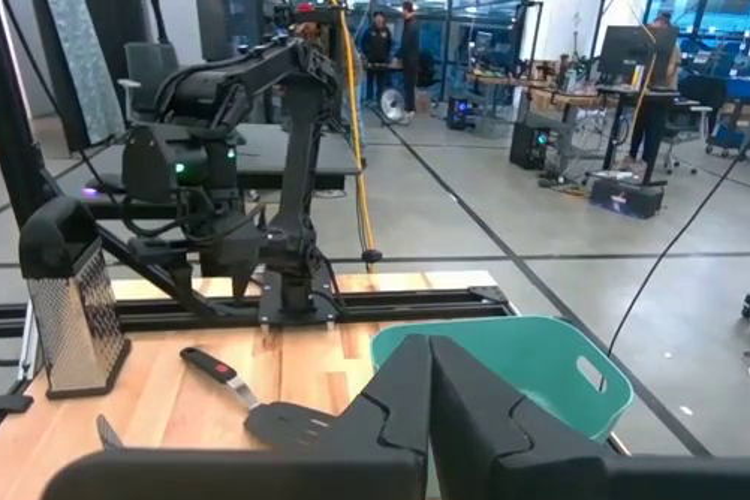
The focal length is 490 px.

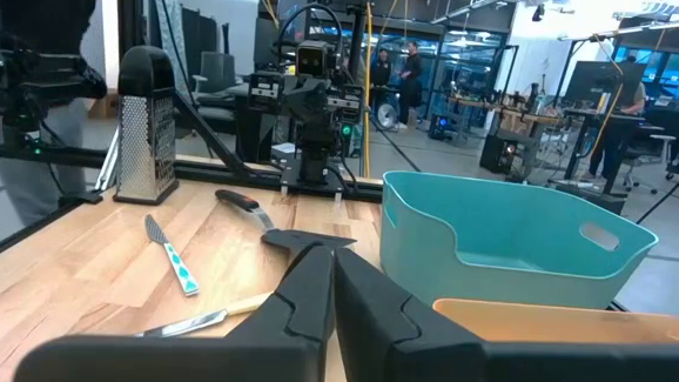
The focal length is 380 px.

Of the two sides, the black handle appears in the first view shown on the left.
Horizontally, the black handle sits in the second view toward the left.
